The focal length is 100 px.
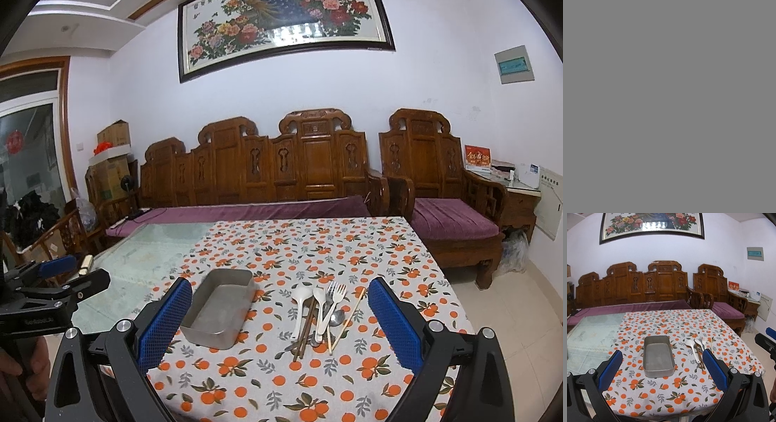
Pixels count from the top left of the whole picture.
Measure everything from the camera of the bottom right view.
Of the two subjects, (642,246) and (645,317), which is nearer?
(645,317)

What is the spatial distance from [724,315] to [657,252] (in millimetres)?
1321

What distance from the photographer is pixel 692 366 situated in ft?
1.268

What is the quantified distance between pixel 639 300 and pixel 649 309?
1.161 feet

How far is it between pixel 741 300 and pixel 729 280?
55.9 centimetres

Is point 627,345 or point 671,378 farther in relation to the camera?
point 627,345

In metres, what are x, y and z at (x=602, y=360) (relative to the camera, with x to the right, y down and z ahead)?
(-0.341, 0.213, 0.366)

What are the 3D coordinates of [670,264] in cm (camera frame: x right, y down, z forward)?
(-0.8, -83.6, 138.7)

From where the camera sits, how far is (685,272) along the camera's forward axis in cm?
146.2

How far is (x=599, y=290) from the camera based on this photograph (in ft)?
4.297

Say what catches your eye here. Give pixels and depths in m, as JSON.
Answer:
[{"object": "carved wooden sofa", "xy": [633, 290], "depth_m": 1.412}, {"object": "orange-print tablecloth", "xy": [662, 394], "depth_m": 0.268}, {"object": "empty metal tray", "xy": [657, 356], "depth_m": 0.433}]

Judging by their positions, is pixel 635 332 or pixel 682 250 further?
pixel 682 250

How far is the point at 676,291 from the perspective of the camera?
1.509 metres

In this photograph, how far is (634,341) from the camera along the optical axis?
0.519 m

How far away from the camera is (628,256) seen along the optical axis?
125.6 cm

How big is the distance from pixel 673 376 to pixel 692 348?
0.183 meters

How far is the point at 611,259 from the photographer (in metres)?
1.211

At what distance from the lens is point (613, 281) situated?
1327 millimetres
